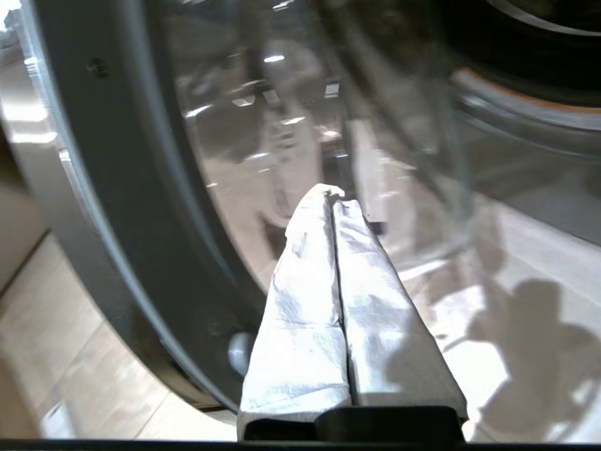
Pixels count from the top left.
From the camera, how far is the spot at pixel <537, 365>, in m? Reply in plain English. The spot at pixel <537, 365> sits 0.720 metres from the camera.
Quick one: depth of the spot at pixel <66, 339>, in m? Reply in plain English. The depth of the spot at pixel <66, 339> is 1.427 metres.
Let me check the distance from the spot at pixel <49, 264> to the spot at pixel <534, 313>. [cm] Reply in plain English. A straight line from the spot at pixel <49, 264> to the spot at pixel <534, 313> would be 163.5 centimetres long.
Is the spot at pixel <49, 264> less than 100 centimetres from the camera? No
